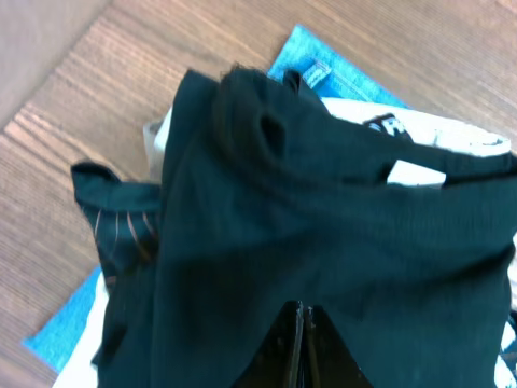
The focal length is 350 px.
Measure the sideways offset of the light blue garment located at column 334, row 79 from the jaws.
right by 2.2 centimetres

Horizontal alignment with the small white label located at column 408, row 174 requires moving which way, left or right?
right

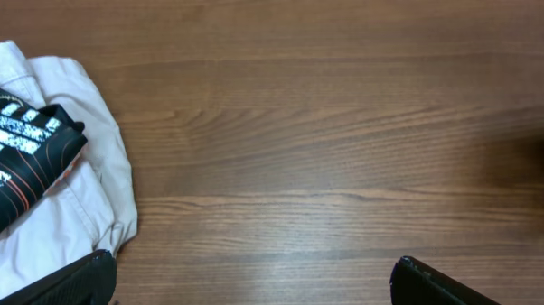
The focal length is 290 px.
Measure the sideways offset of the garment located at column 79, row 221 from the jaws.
left by 16.7 centimetres

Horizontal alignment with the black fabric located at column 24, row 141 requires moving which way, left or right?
left

